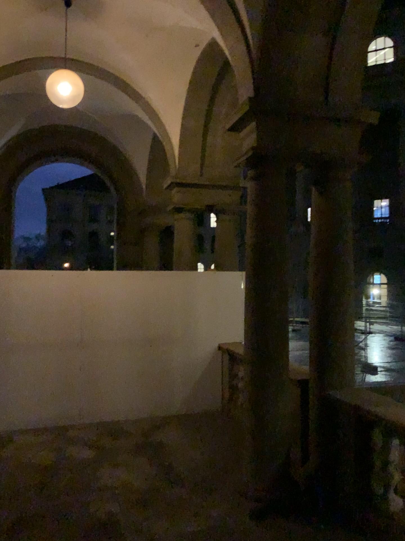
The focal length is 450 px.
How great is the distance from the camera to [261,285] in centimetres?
399

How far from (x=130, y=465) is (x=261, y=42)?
4263 millimetres

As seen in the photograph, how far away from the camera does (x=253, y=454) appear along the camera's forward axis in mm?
3957

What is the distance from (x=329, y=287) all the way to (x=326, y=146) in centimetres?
130

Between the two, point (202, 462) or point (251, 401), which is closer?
point (251, 401)

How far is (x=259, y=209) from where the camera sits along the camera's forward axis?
4.03 meters

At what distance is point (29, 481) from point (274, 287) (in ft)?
9.80

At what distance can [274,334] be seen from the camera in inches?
155

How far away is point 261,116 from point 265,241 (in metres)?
1.10

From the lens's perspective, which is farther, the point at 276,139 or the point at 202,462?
the point at 202,462

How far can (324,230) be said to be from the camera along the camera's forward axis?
4230 mm

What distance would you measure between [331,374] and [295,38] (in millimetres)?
3008

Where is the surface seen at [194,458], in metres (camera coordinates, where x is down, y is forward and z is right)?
(2.07, 4.82, -0.08)

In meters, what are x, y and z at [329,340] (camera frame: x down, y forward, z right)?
(0.69, 4.15, 1.17)

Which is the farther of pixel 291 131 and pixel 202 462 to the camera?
pixel 202 462

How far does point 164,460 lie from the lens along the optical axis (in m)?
4.78

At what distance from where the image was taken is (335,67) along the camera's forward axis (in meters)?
4.14

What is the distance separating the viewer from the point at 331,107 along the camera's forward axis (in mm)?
4195

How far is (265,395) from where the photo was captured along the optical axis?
3.92m

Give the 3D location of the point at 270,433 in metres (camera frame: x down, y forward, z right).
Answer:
(1.46, 3.90, 0.59)

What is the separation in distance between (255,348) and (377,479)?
137 centimetres
